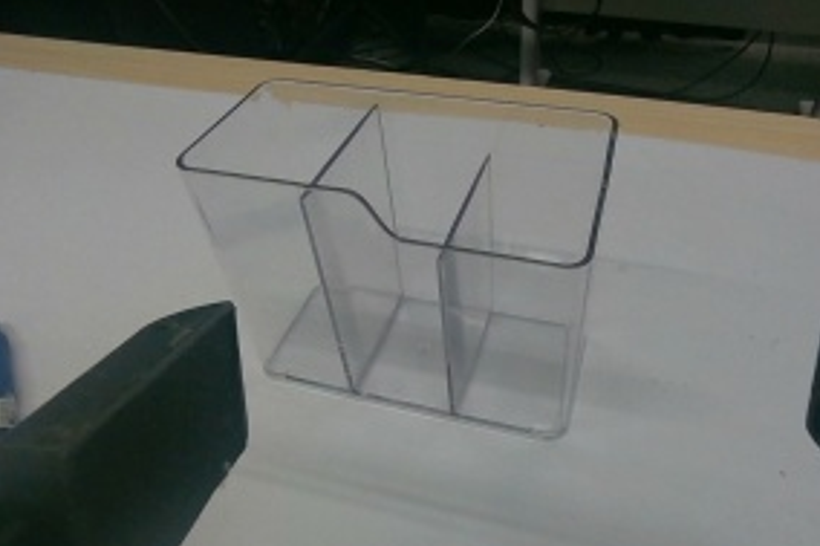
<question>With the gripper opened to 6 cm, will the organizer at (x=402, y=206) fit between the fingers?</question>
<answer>no</answer>
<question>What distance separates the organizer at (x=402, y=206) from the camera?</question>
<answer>The organizer at (x=402, y=206) sits about 9.9 in away.</answer>
